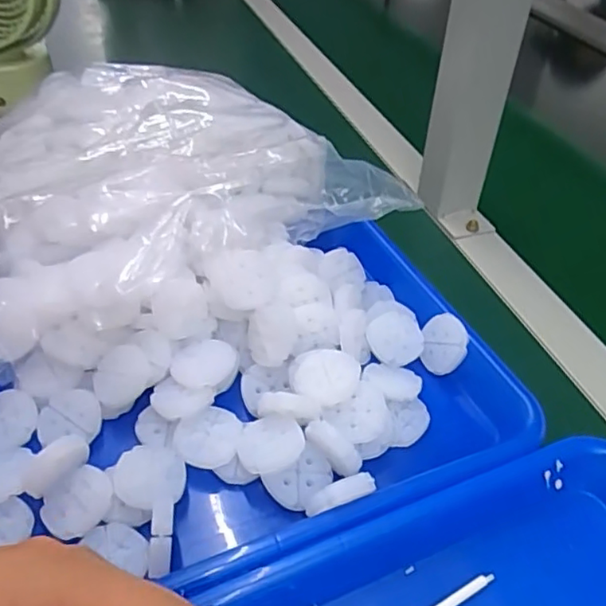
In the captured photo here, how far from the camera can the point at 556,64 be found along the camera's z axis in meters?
1.97

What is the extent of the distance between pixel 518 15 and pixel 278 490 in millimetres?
366

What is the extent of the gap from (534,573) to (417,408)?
4.14 inches

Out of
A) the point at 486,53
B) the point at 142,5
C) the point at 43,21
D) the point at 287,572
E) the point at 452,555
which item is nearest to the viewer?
the point at 287,572

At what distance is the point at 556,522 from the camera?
300 millimetres

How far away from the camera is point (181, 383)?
0.35m

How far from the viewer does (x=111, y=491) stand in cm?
30.0

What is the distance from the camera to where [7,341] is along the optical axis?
339 mm

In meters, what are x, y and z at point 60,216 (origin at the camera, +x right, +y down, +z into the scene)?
(-0.158, -0.056, 0.392)

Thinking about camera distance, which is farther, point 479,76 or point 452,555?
point 479,76

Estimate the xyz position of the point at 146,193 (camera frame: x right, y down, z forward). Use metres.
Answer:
(-0.095, -0.066, 0.364)

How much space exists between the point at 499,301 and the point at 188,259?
262mm

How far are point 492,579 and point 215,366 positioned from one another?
183mm

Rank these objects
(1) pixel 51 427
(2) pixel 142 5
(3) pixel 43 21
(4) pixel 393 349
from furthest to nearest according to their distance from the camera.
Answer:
(2) pixel 142 5 → (3) pixel 43 21 → (4) pixel 393 349 → (1) pixel 51 427

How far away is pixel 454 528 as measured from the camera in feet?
0.97

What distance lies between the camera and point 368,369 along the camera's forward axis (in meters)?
0.37

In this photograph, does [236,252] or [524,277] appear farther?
[524,277]

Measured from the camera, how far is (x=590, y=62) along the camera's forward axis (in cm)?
188.7

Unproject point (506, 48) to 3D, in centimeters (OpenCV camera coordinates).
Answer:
(15.1, -18.8, 44.8)

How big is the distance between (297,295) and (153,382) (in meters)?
0.10

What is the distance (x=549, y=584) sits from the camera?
28.2cm

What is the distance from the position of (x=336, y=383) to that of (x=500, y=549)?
0.12 m

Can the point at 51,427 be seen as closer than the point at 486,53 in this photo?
Yes
